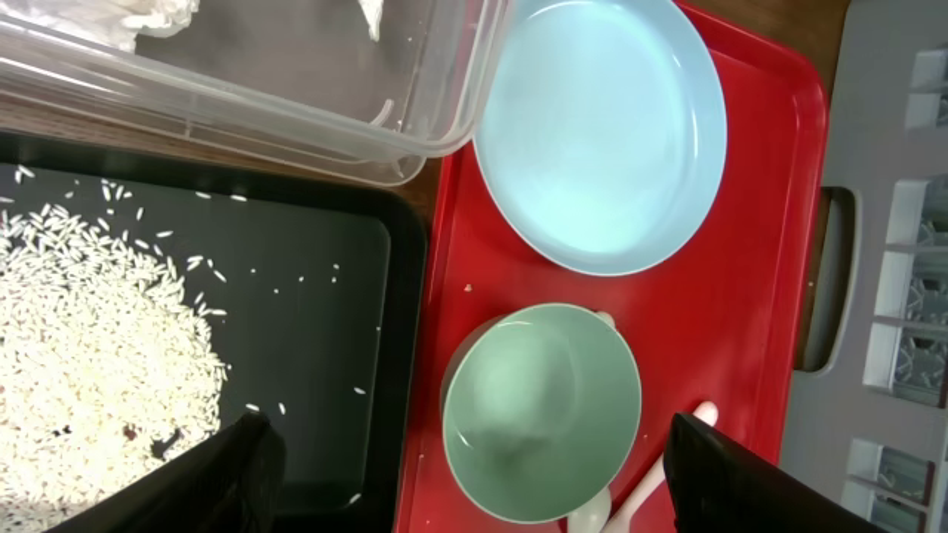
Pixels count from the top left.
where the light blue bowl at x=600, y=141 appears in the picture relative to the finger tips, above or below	Above
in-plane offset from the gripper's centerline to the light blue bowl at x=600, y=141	Right: 8 cm; up: 1 cm
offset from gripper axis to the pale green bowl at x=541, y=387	Right: 4 cm; down: 13 cm
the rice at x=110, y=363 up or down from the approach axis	Down
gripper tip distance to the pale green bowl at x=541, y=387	22 cm
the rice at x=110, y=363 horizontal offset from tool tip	Left: 17 cm
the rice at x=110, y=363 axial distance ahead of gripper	11 cm
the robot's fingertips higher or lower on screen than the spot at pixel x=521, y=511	Higher
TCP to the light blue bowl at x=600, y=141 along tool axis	24 cm
